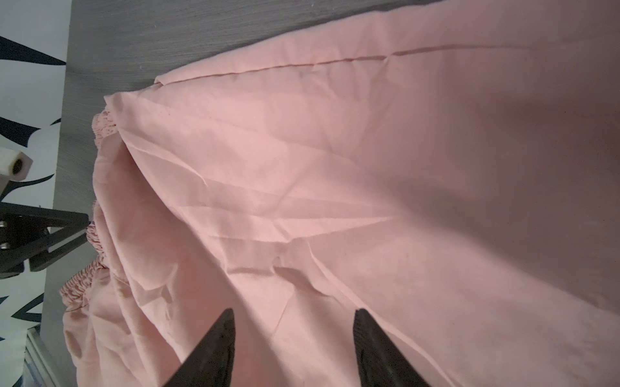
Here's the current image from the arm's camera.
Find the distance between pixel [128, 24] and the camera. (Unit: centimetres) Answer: Close to 34.3 cm.
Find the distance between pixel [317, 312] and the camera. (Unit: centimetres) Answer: Close to 17.7 cm.
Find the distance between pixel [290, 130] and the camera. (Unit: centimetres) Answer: Close to 18.0 cm.
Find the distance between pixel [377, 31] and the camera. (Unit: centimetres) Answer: Close to 15.7 cm.
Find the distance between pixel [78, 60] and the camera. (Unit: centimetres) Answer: Close to 43.9 cm.
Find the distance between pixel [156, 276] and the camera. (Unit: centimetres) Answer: Close to 20.7 cm.
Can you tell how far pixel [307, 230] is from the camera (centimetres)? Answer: 17.8 cm or so.
